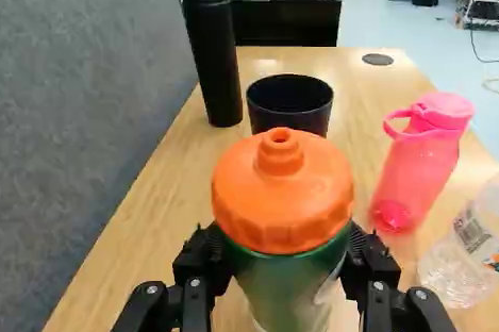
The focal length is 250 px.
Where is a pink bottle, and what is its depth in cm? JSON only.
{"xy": [421, 158], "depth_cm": 25.1}
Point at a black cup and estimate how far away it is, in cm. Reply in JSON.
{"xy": [294, 101], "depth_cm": 29.9}
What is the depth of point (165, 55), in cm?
53.8
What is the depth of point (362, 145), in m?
0.464
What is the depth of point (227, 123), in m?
0.508
